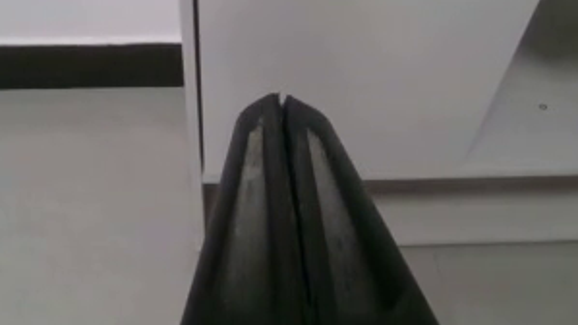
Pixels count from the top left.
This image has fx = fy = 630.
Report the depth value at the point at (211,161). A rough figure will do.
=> ~57 cm
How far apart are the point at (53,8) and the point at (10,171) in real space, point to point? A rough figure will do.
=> ~21 cm
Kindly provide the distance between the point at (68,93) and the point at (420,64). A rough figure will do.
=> ~52 cm
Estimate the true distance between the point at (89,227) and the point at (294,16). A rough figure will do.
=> ~40 cm
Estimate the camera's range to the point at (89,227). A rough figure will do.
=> ~73 cm
